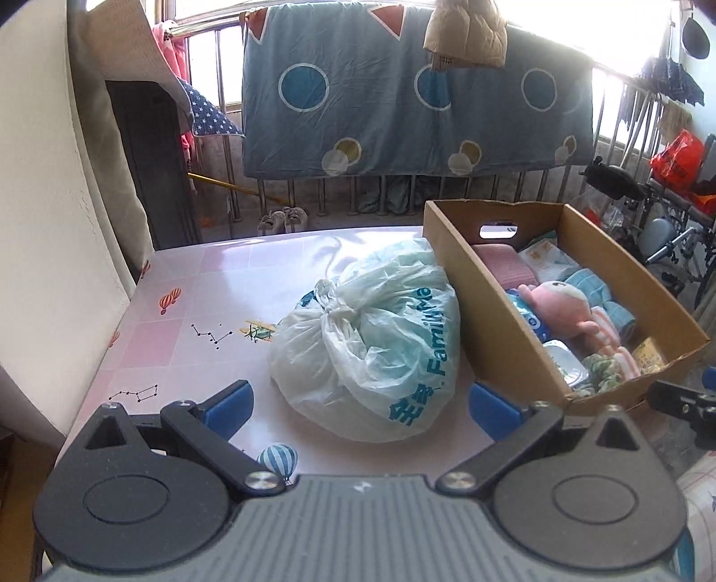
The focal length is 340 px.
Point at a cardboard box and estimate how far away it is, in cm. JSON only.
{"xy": [501, 323], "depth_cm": 30.3}
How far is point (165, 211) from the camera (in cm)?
76.0
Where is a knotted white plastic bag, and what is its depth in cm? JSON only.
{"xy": [372, 345], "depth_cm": 33.5}
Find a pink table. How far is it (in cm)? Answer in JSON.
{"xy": [179, 314], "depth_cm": 49.3}
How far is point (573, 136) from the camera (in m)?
1.334
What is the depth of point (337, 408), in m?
0.314
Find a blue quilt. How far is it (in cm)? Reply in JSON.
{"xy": [416, 94], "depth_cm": 125.4}
